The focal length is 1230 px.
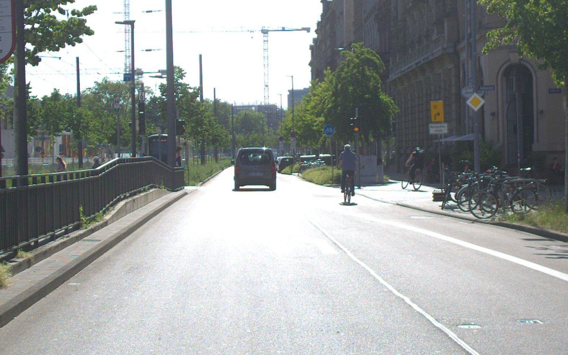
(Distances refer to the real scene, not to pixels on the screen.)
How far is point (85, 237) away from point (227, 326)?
8.19 m

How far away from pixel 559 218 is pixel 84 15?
11346 mm

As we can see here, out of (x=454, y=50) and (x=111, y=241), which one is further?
(x=454, y=50)

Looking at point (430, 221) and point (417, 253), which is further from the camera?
point (430, 221)

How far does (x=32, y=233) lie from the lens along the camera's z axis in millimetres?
15155

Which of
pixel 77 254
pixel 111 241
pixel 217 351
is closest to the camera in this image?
pixel 217 351

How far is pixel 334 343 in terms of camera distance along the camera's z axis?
32.7ft

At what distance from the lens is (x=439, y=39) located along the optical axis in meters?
69.8

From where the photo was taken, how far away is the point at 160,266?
16481 mm

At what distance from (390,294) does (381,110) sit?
51.5 metres

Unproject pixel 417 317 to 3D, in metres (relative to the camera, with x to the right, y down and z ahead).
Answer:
(1.26, 1.31, 11.73)

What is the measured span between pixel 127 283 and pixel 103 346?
4.73 meters

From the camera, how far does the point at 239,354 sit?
942 centimetres

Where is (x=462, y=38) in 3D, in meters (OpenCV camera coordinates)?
(8.61, -6.68, 59.62)

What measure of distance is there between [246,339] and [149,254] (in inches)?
335

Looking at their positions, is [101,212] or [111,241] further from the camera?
[101,212]

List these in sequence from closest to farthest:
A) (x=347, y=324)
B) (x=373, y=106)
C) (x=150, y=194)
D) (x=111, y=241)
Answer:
(x=347, y=324)
(x=111, y=241)
(x=150, y=194)
(x=373, y=106)

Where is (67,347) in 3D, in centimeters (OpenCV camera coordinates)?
(-169, 132, 960)

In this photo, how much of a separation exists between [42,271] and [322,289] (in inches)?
129

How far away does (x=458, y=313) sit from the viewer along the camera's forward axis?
12127mm

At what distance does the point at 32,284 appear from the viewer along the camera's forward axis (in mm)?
12951

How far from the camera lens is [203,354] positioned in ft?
30.8

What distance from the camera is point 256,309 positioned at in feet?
39.7
